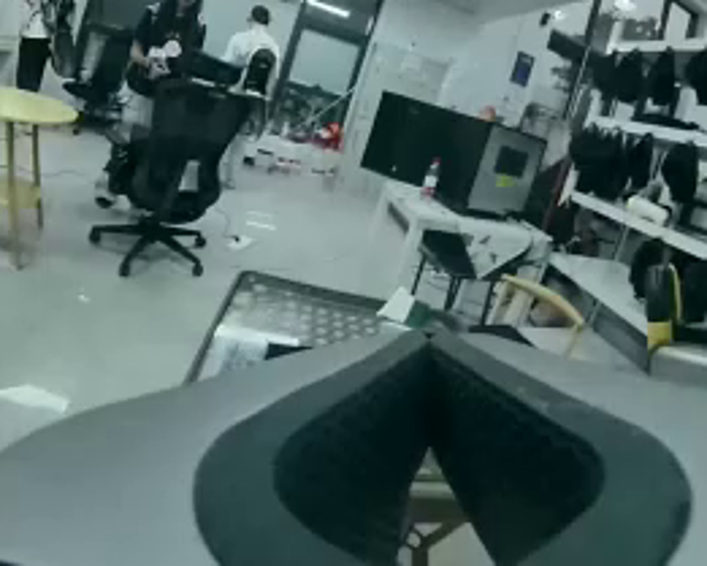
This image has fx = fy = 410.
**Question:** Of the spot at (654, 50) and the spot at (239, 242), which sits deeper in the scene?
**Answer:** spot at (239, 242)

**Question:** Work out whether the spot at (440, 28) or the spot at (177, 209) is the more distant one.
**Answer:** spot at (440, 28)

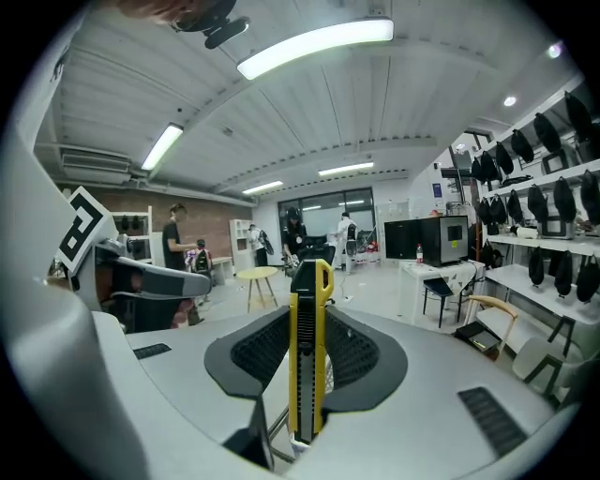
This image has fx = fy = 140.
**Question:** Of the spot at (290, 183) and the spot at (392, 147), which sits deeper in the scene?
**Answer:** spot at (290, 183)

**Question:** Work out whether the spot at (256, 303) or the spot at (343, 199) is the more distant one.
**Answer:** spot at (343, 199)

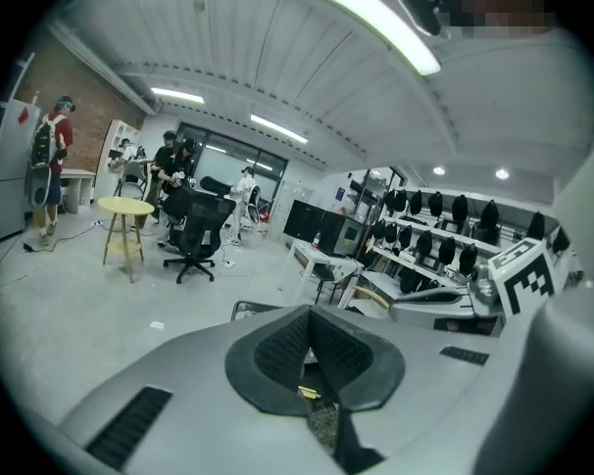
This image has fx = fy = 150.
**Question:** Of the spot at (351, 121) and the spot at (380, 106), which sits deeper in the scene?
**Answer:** spot at (351, 121)

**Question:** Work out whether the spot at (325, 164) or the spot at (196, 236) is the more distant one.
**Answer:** spot at (325, 164)

